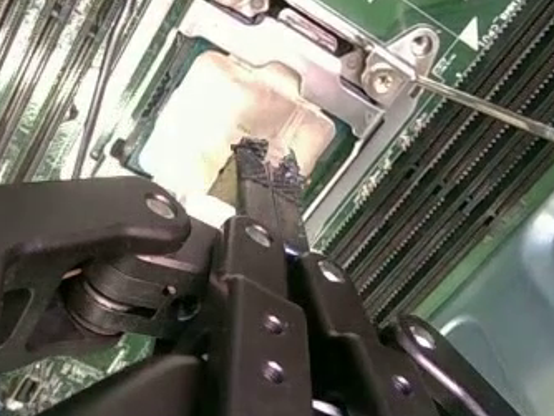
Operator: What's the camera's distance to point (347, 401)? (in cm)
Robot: 9 cm
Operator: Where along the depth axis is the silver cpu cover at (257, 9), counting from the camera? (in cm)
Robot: 17 cm
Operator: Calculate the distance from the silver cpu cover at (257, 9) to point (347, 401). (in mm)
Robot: 107 mm
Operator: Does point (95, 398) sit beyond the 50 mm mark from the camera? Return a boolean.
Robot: true
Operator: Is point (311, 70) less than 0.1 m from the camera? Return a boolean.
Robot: false
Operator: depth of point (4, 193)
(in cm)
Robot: 9 cm
